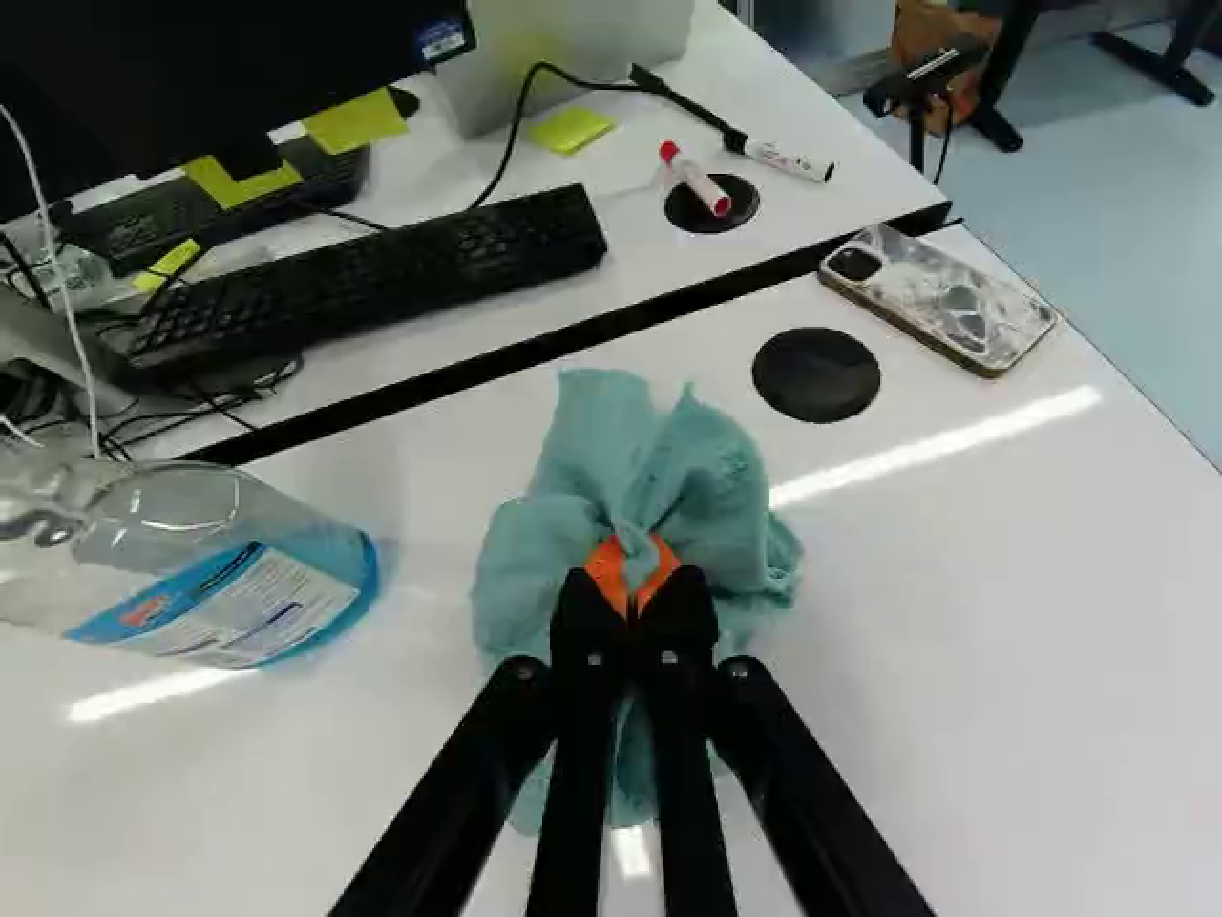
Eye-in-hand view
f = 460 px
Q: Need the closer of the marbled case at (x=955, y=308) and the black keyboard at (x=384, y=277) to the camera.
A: The marbled case.
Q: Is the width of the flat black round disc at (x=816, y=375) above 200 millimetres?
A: No.
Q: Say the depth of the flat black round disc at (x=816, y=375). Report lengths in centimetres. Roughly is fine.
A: 34 centimetres.
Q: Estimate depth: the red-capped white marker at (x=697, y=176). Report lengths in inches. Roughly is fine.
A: 17 inches.
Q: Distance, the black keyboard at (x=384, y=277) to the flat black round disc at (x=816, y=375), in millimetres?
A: 377 millimetres.
